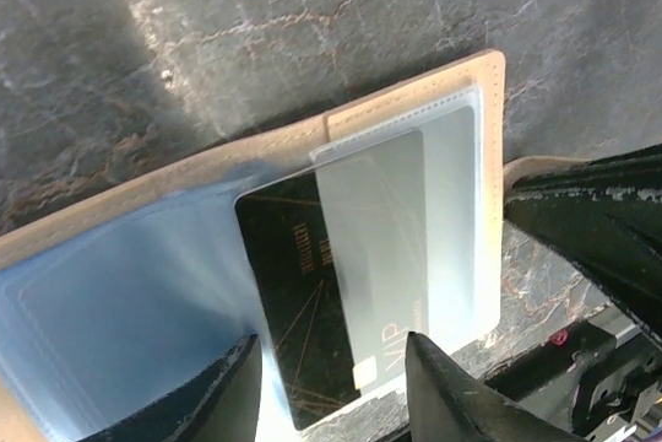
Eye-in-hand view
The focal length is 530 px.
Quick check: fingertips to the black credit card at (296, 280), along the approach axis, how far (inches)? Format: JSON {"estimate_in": 0.4}
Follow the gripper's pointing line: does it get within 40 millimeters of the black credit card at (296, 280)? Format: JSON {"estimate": true}
